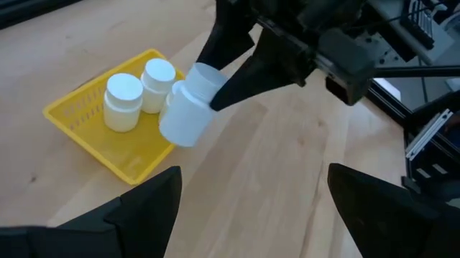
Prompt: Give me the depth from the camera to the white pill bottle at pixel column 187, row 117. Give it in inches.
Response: That's 8 in.

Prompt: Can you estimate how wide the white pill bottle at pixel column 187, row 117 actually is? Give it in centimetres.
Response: 4 cm, roughly.

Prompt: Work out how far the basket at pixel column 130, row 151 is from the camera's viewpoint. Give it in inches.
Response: Its depth is about 11 in.

